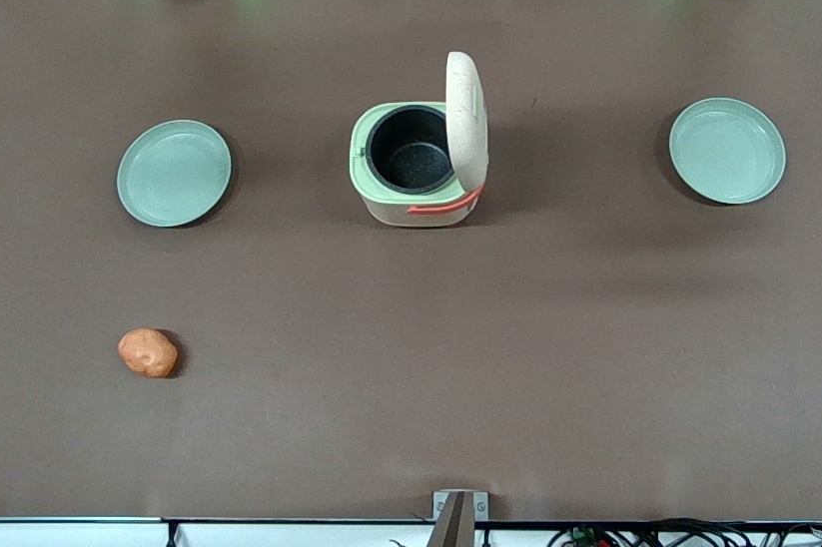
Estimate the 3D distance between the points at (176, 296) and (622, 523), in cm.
77.6
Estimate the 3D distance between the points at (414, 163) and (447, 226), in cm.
12.4
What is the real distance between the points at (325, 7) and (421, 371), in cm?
71.6
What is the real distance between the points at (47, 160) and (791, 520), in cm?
134.1
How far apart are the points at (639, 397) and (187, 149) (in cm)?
87.0
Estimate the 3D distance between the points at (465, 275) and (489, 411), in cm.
21.4
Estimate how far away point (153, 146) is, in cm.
117.2
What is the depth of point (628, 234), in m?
1.10
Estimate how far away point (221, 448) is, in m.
1.00
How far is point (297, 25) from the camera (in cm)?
126.7
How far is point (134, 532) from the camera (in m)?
0.96
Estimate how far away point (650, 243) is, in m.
1.09
